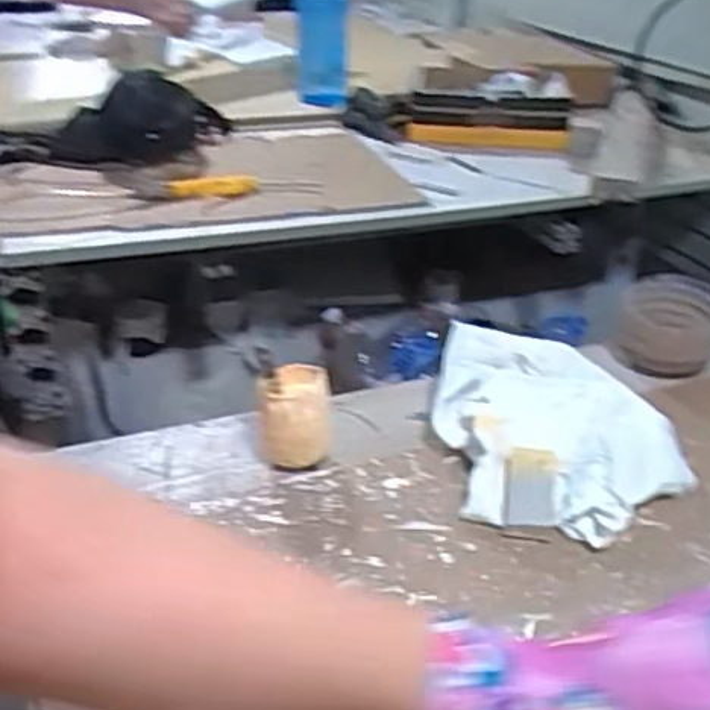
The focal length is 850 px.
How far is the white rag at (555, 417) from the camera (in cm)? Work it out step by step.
Edge pixels: (430, 415), (696, 477)
Real span: about 23.1 cm
Apparent span = sqrt((696 - 430)^2 + (477 - 415)^2) = 273 px
Depth = focal length * real span / apparent span = 850 * 23.1 / 273 = 71.9 cm
